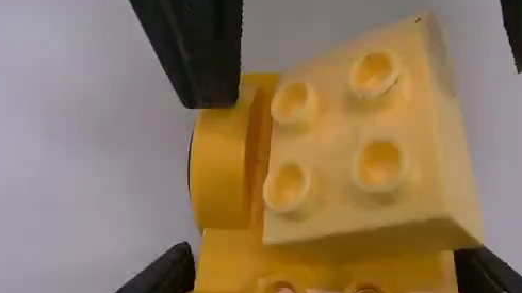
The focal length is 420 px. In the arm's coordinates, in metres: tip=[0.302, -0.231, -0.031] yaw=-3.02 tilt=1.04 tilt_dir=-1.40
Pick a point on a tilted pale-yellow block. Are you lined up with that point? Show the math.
Tilted pale-yellow block: pixel (335, 134)
Where the gripper would land if lowered vertically: (324, 263)
Gap right in the picture ≈ 0.005 m
Gap up in the picture ≈ 0.013 m
Picture right, in the arm's axes = (cos(yaw), sin(yaw)) = (cos(-3.02), sin(-3.02)) = (-0.993, -0.121)
Picture up, in the arm's axes = (-sin(yaw), cos(yaw)) = (0.121, -0.993)
Move = gap right · picture right + gap up · picture up = 0.005 · (-0.993, -0.121) + 0.013 · (0.121, -0.993) = (-0.003, -0.014) m
Goal = tip + move = (0.302, -0.231) + (-0.003, -0.014) = (0.299, -0.245) m
Distance to move = √((-0.003)² + (-0.014)²) = 0.014 m
Lined up (within 0.02 m)? 0.014 < 0.02, so yes
